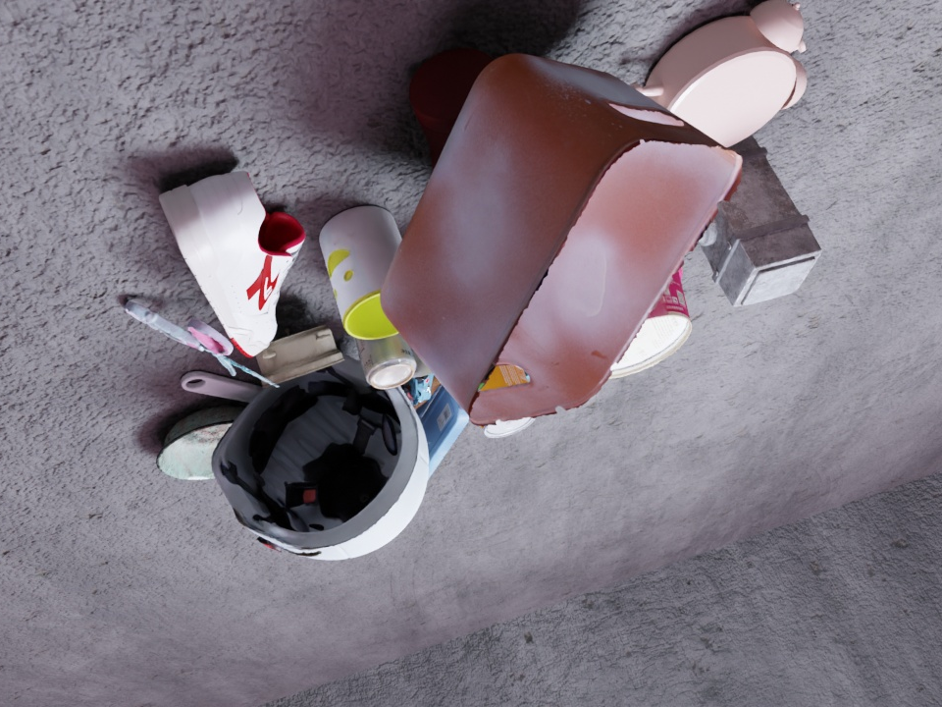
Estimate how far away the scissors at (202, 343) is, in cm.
89.9
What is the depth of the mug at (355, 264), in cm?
88.6
